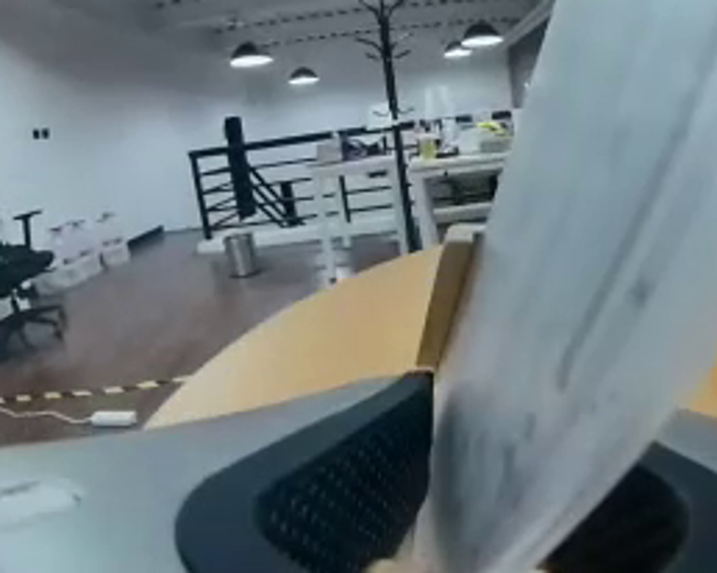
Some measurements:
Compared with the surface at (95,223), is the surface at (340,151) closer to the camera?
Yes.
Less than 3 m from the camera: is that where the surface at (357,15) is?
No.
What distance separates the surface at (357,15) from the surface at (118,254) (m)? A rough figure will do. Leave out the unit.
3.9
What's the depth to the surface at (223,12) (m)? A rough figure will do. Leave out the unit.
4.7
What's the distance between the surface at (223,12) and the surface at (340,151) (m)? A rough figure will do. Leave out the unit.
3.2
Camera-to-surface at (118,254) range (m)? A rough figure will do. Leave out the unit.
4.8
